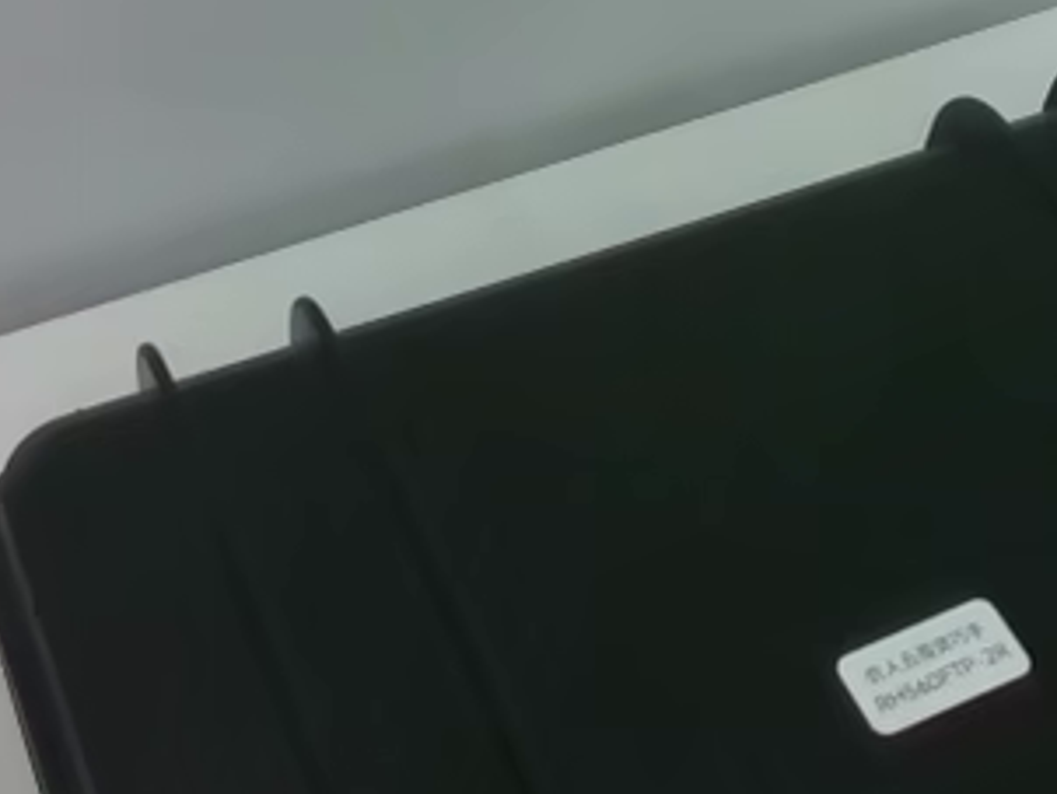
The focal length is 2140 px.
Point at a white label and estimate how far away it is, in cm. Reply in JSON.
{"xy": [957, 659], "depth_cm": 34.6}
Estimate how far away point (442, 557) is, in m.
0.357
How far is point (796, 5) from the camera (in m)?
0.572
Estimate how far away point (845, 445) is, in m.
0.371
